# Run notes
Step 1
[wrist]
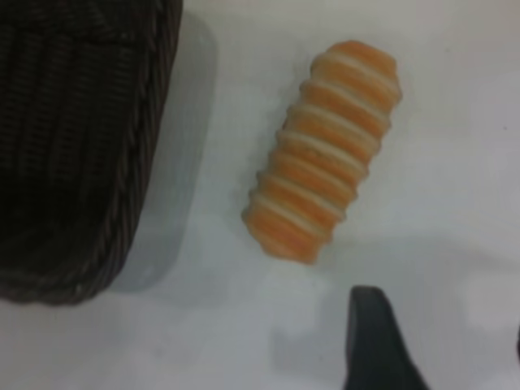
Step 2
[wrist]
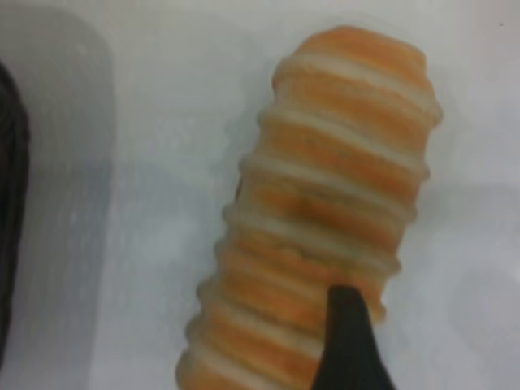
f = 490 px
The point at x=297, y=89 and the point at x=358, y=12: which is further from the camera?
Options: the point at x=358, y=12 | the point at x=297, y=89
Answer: the point at x=358, y=12
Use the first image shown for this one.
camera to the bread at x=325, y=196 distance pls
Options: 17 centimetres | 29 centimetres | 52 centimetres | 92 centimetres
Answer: 29 centimetres
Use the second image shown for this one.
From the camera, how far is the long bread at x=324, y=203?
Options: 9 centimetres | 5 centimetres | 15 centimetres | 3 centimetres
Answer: 15 centimetres
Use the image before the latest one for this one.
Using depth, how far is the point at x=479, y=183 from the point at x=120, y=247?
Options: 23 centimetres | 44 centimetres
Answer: 23 centimetres
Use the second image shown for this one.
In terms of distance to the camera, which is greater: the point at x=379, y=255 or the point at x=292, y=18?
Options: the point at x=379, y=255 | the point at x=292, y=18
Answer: the point at x=292, y=18
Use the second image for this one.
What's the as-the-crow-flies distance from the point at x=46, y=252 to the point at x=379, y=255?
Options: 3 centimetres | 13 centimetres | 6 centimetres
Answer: 13 centimetres
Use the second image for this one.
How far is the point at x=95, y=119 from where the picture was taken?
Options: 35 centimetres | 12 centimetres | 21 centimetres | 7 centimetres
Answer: 21 centimetres
